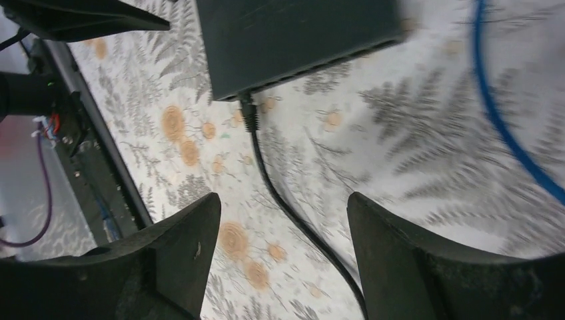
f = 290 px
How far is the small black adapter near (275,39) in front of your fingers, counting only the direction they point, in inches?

The small black adapter near (275,39): 5.0 inches.

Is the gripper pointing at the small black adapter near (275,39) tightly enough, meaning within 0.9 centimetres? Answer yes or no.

No.

